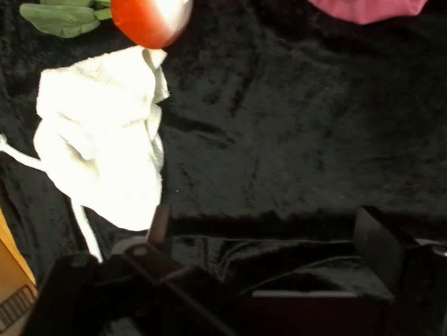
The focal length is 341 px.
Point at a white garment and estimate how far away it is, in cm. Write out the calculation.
Pixel: (100, 135)
Opposite edges: (50, 68), (162, 189)
Span in the image = sqrt((162 - 50)**2 + (189 - 68)**2) = 165 px
Real span ~ 18.8 cm
Depth = focal length * real span / span in the image = 341 * 18.8 / 165 = 38.9 cm
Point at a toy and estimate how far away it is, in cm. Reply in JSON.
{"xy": [149, 20], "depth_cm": 31.2}
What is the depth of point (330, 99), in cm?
33.9
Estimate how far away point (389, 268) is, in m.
0.131
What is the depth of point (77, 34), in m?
0.390
